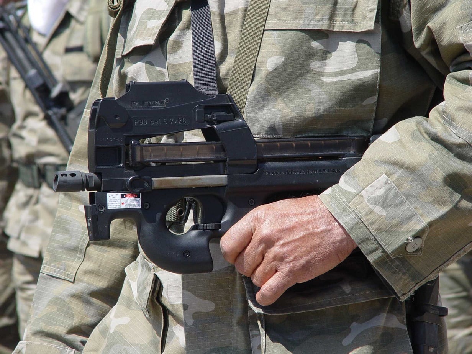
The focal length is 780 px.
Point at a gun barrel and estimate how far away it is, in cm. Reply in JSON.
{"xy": [75, 181], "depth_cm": 84.3}
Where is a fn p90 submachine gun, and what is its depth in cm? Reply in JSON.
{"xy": [190, 170], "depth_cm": 85.8}
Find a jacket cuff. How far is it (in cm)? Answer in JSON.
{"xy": [382, 231], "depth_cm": 80.9}
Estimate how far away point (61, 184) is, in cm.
84.4
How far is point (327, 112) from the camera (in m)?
0.883
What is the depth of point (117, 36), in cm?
101.0
